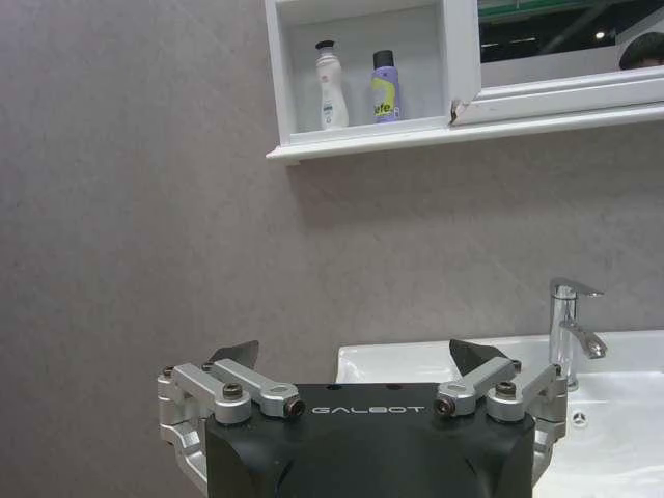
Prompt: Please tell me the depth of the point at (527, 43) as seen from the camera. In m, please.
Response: 0.625

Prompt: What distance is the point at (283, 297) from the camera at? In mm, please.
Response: 820

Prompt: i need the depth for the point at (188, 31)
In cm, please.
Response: 76.4

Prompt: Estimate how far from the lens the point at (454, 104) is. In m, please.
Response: 0.619

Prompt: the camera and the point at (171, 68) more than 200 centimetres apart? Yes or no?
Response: no

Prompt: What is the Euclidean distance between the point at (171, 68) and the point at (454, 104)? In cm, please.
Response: 53.8

